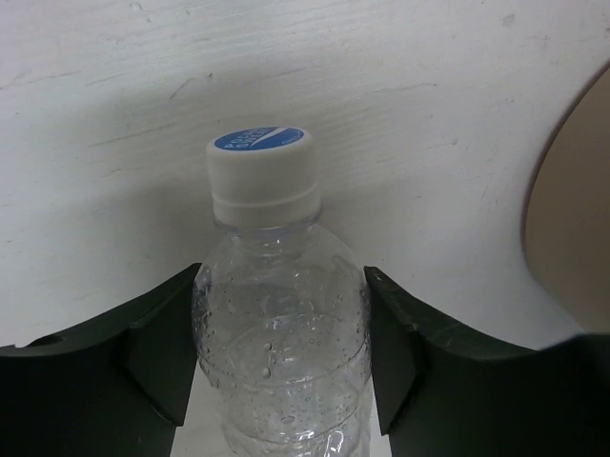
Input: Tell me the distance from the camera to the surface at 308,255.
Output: About 12.0 cm
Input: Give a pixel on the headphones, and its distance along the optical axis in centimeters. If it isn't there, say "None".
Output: None
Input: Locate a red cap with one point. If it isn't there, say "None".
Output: None
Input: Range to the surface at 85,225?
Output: About 13.8 cm
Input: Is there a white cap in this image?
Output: Yes
